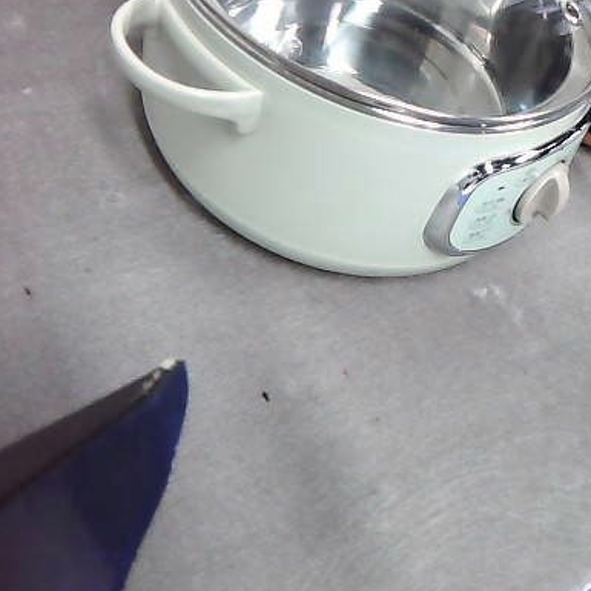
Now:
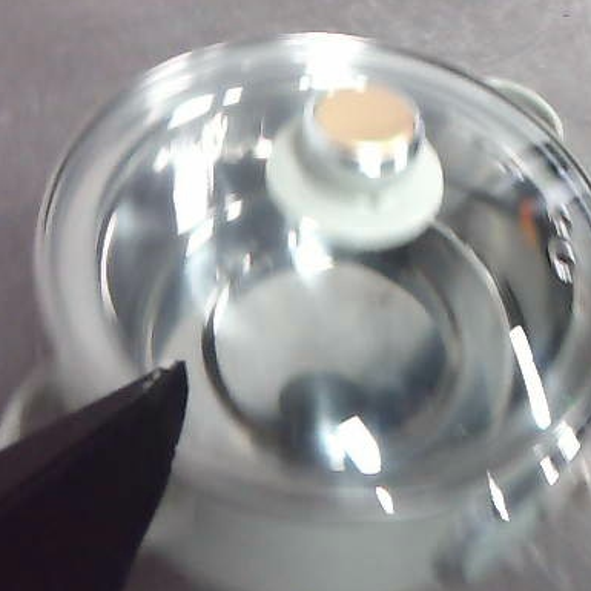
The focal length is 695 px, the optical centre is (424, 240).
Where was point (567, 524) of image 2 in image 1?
[526, 281]
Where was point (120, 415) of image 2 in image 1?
on the gripper
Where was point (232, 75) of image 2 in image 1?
out of view
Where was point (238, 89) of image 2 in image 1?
out of view
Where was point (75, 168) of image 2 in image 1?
out of view
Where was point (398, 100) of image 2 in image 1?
out of view
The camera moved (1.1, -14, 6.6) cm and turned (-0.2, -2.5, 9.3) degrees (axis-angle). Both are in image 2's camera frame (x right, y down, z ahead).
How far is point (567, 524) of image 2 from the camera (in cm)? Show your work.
Same point in image 1: (526, 281)
Lens distortion: small
Without the rotation = (526, 281) rotated by (0.2, 2.5, -9.3) degrees = (562, 259)
Shift in y = 259 - 524 = -265 px
Pixels from centre = 259 - 240 = 19 px
Depth = (focal length × move down - pixels from centre × move ahead) / shift = (695 × (-14) - 19 × 6.6) / (-265) = (-9730 - 125.4) / (-265) = -9855.4 / (-265) = 37.2 cm
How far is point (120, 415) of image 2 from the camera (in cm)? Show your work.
Same point in image 1: it moves with the camera, so can't triangulate
Depth ≈ 10.5 cm
